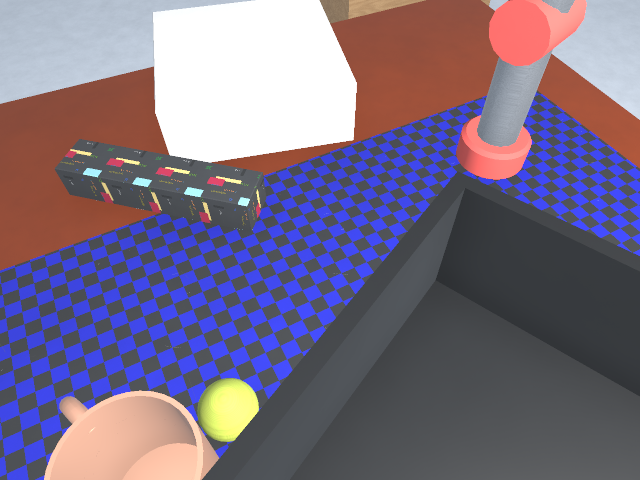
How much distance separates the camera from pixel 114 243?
0.468 meters

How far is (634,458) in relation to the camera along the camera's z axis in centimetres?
34.4

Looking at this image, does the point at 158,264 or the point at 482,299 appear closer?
the point at 482,299

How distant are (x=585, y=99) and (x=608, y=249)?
36.5 centimetres

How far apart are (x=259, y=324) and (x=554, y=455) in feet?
0.785

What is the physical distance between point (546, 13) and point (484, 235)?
0.584 ft

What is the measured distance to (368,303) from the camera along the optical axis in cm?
28.7

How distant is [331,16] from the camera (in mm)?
1453

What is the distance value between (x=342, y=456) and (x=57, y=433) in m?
0.208

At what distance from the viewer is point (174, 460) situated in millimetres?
345

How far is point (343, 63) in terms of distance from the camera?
1.694ft

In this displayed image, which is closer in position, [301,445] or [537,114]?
[301,445]

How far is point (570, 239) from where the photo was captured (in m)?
0.316

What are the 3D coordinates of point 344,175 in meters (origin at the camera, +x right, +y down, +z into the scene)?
(0.026, -0.068, 0.521)

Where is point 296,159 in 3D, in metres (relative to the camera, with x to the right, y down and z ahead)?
(-0.026, -0.088, 0.537)

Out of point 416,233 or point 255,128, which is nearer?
point 416,233

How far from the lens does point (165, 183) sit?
0.462 m
